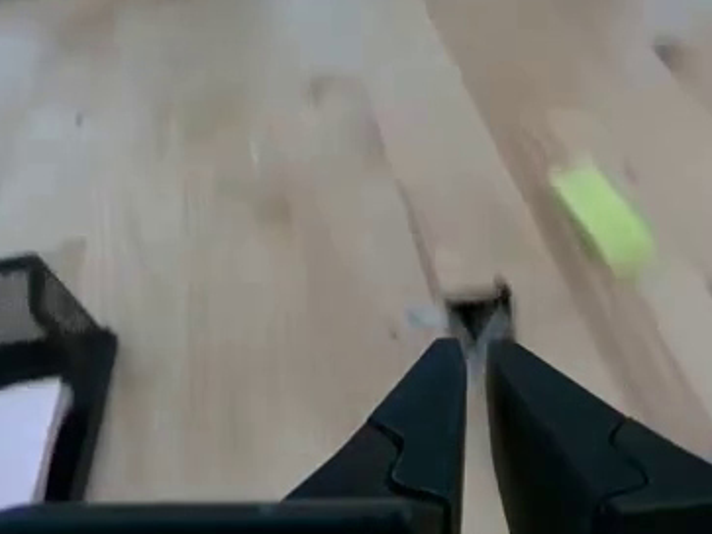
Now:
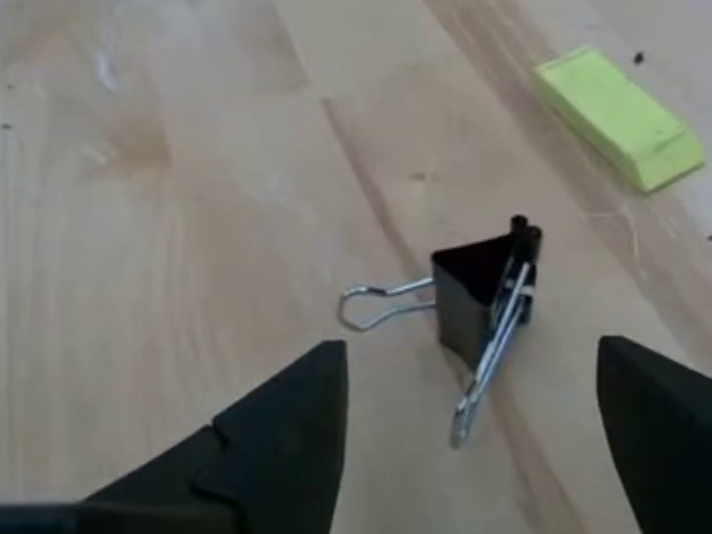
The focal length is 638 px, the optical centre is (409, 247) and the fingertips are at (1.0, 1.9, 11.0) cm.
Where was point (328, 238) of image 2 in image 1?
[390, 282]
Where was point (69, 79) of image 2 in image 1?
[230, 157]
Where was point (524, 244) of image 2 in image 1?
[503, 297]
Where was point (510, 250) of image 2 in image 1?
[498, 302]
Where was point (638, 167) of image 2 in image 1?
[605, 255]
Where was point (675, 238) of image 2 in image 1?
[627, 311]
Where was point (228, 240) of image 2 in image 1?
[326, 278]
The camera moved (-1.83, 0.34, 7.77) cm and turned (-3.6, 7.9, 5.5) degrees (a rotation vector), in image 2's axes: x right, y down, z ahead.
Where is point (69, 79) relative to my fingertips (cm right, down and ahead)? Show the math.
In image 1: (230, 157)
Lens distortion: small
With the camera's turn undone = (230, 157) rotated by (3.6, -7.9, -5.5) degrees = (118, 133)
Parallax in y = 133 - 79 = 54 px
Pixels from centre = 133 - 247 = -114 px
Depth = (focal length * move down - pixels from centre * move ahead) / parallax = (638 * 0.34 - (-114) * 7.77) / 54 = (216.92 - (-885.78)) / 54 = 1102.7 / 54 = 20.4 cm
Right of the camera = (x - centre x) * depth / focal length = (69 - 409) * 20.4 / 638 = -10.9 cm
Down from the camera = (y - centre y) * depth / focal length = (79 - 247) * 20.4 / 638 = -5.4 cm
From the fingertips = (right, down, depth) - fingertips = (-10.9, -5.4, 20.4) - (1.0, 1.9, 11.0) = (-11.9, -7.3, 9.4) cm
Between the fingers? no
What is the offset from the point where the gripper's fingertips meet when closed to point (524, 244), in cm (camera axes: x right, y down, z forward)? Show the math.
In image 1: (503, 297)
Lens distortion: small
With the camera's turn undone = (503, 297) rotated by (3.6, -7.9, -5.5) degrees = (417, 252)
Parallax in x = 417 - 524 = -107 px
Pixels from centre = 417 - 409 = 8 px
Depth = (focal length * move right - pixels from centre * move ahead) / parallax = (638 * (-1.83) - 8 * 7.77) / (-107) = (-1167.54 - 62.16) / (-107) = -1229.7 / (-107) = 11.5 cm
Right of the camera = (x - centre x) * depth / focal length = (524 - 409) * 11.5 / 638 = 2.1 cm
Down from the camera = (y - centre y) * depth / focal length = (244 - 247) * 11.5 / 638 = -0.1 cm
From the fingertips = (right, down, depth) - fingertips = (2.1, -0.1, 11.5) - (1.0, 1.9, 11.0) = (1.1, -2.0, 0.5) cm
Between the fingers? maybe
